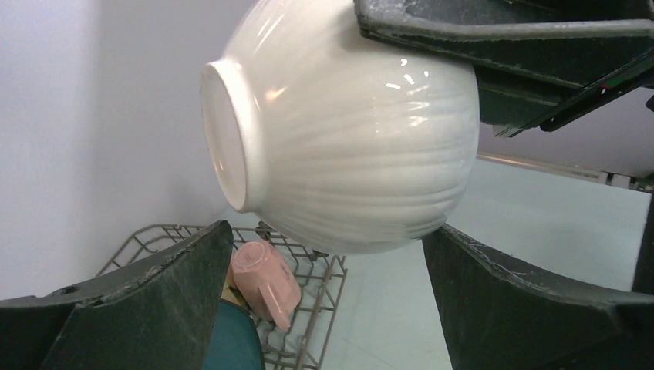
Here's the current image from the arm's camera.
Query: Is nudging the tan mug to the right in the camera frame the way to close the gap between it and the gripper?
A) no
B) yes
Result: B
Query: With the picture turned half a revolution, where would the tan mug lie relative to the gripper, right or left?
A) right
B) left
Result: A
